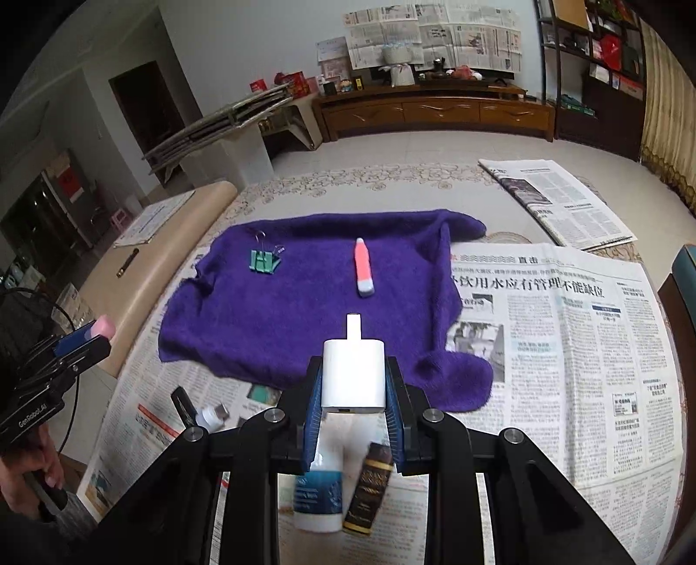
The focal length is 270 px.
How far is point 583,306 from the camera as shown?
20.7 cm

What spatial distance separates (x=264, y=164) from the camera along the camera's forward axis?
1.534 m

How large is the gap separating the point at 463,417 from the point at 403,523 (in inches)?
3.86

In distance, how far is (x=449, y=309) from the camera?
21.3 cm

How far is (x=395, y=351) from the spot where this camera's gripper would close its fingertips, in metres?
0.111

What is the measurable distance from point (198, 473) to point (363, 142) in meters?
2.044

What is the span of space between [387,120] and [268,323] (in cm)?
192.7

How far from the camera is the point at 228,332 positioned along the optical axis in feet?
0.960

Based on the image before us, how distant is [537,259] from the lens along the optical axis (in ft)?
0.838

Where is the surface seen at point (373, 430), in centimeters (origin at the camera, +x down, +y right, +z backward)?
(10.8, 1.7, -19.8)

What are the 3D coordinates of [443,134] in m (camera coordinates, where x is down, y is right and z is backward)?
(-1.160, 0.642, -1.583)

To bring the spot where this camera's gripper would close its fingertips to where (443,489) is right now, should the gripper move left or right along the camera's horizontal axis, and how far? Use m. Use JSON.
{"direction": "right", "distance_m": 0.019}

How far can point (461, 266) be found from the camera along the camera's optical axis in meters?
0.283

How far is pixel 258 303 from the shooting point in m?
0.310

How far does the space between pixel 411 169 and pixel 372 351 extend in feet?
1.454

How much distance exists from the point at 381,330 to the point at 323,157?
5.785ft

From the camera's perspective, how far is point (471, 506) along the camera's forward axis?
4.0 cm

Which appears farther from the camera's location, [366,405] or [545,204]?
[545,204]

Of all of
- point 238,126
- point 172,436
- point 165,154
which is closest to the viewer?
point 172,436

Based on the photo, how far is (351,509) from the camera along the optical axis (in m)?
0.155

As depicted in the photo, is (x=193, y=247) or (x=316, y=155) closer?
(x=193, y=247)

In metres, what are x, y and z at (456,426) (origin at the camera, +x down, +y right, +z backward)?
(0.038, 0.030, -0.068)

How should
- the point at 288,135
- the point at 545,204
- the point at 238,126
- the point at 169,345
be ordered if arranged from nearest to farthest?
the point at 169,345
the point at 545,204
the point at 238,126
the point at 288,135

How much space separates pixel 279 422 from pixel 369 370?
42 millimetres

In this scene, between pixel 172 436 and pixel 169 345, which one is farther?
pixel 169 345

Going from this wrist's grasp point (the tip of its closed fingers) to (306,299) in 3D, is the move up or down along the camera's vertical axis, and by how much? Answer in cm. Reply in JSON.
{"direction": "up", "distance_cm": 3.4}

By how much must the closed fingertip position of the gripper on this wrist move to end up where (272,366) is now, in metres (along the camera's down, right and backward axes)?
(0.022, -0.069, -0.085)
